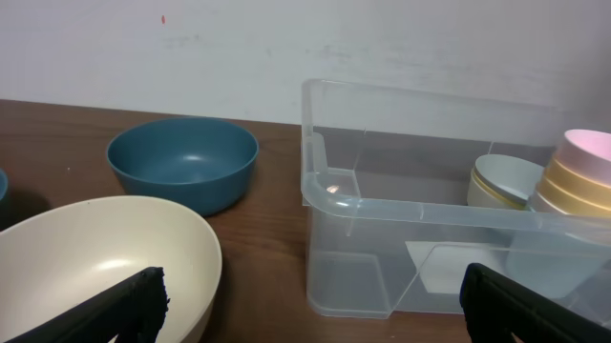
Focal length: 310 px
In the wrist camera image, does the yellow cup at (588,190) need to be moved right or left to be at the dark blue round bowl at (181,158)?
Left
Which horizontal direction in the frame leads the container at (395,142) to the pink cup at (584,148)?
Right
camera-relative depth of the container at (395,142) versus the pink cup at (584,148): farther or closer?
Farther
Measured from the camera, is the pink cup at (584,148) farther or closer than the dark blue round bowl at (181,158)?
Closer
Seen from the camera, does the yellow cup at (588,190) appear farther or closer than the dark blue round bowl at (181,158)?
Closer
